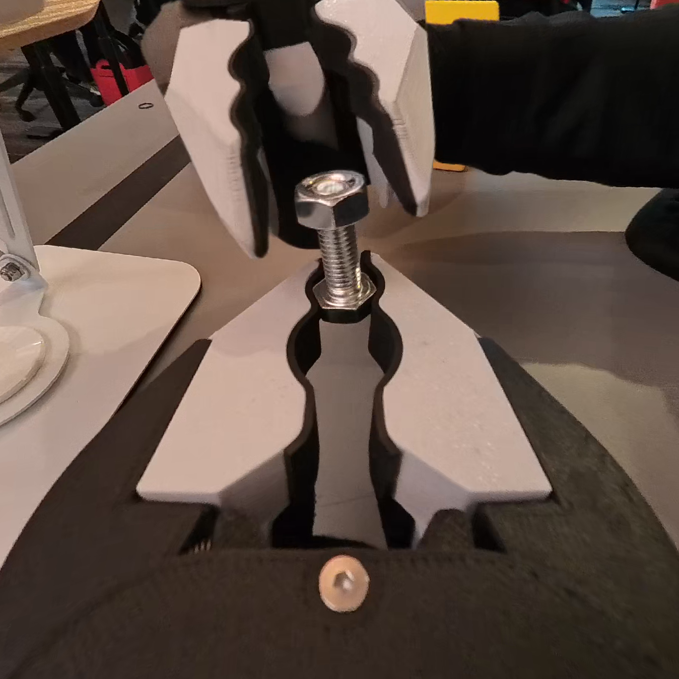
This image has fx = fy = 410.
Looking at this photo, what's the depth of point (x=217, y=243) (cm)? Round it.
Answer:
roughly 32 cm
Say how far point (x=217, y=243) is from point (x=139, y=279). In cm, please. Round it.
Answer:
roughly 6 cm
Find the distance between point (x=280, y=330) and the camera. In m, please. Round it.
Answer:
roughly 0.10 m
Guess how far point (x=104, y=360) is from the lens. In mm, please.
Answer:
roughly 240 mm
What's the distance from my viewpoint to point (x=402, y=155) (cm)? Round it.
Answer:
roughly 9 cm
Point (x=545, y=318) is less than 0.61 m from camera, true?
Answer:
yes
